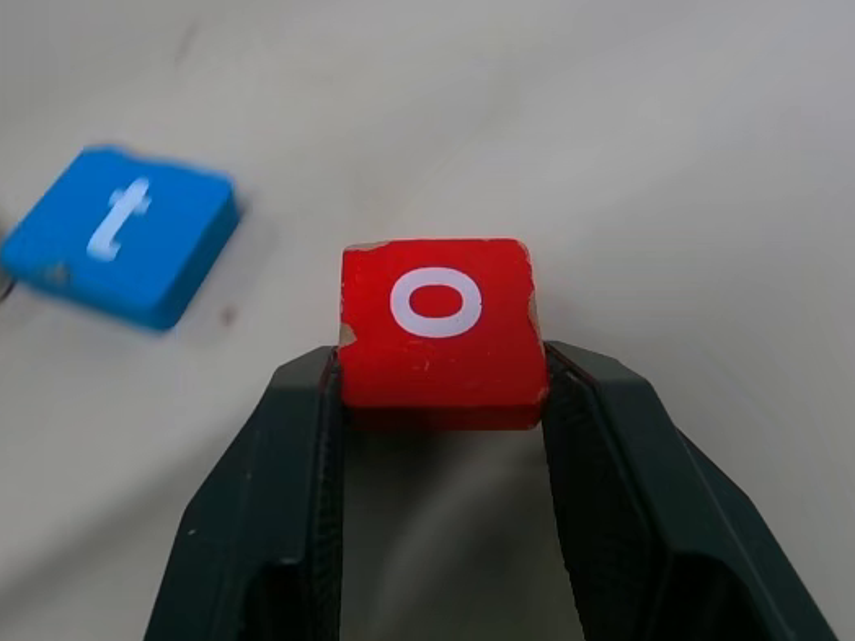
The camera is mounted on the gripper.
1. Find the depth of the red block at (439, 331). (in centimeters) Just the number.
9.3
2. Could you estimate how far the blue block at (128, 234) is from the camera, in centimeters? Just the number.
11.2
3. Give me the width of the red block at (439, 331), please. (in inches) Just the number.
1.1
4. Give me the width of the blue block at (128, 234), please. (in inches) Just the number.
1.3
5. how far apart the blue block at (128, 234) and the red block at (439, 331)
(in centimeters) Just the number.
5.8
